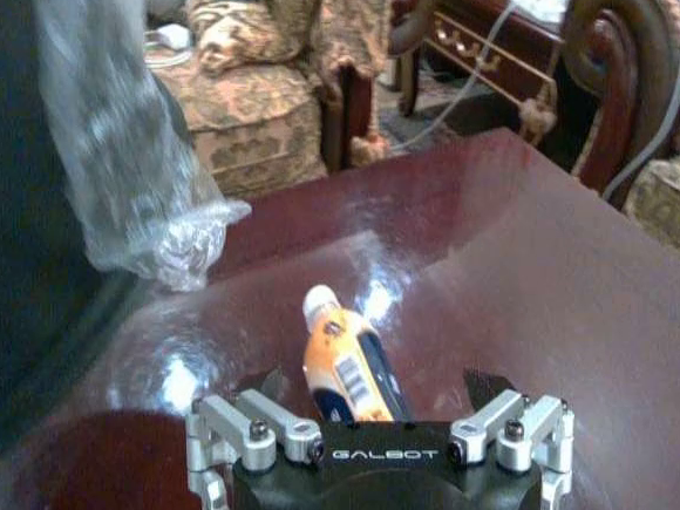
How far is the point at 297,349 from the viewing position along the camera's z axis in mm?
351

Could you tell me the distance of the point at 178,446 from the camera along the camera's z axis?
0.942 feet

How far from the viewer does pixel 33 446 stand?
0.280 meters

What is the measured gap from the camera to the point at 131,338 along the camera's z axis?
1.138 feet

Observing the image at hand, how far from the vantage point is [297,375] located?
13.18 inches

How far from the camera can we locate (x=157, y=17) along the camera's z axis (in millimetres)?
1034

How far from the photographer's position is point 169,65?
875 millimetres

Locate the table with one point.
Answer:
(524, 272)

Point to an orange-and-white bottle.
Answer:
(346,366)
